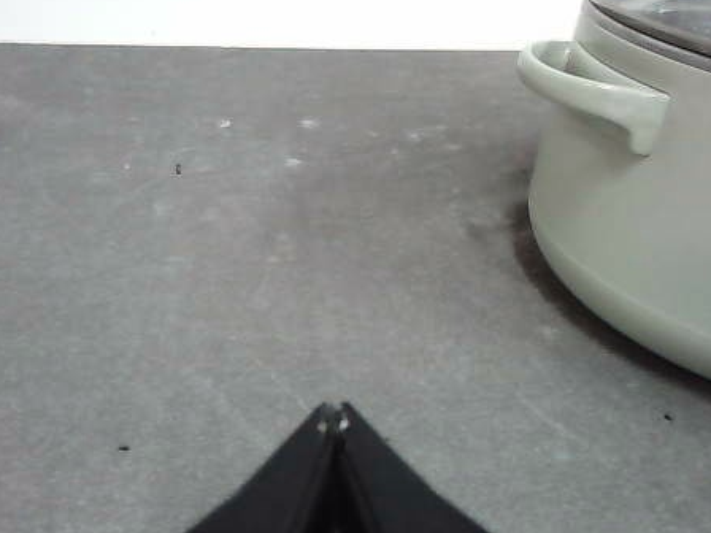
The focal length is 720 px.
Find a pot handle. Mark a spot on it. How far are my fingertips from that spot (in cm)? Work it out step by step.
Where the fingertips would meet: pixel (333, 427), depth ≈ 13.3 cm
Pot handle: pixel (624, 102), depth ≈ 26.8 cm
Ahead = object depth − fingertip depth = 26.8 − 13.3 = 13.5 cm
Right of the fingertips ≈ 10.8 cm
Down from the fingertips ≈ -9.4 cm
Total distance = √(ahead² + right² + down²) = √(13.5² + 10.8² + (-9.4)²) = 19.7 cm
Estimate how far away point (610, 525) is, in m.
0.254
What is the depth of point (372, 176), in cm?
48.3
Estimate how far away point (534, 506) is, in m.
0.259
